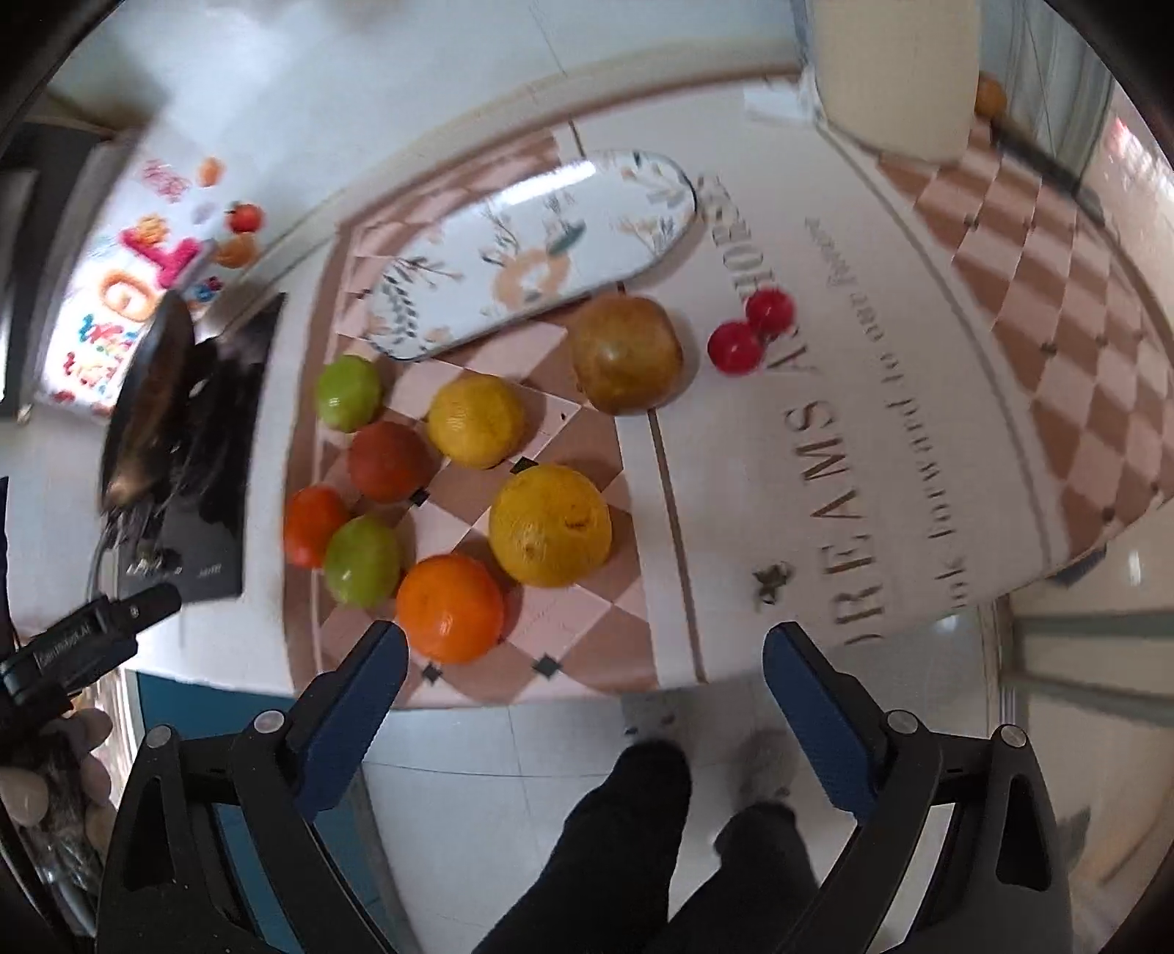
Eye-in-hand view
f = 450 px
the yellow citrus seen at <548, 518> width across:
6 centimetres
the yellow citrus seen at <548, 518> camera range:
20 centimetres
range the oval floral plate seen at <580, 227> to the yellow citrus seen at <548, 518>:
24 centimetres
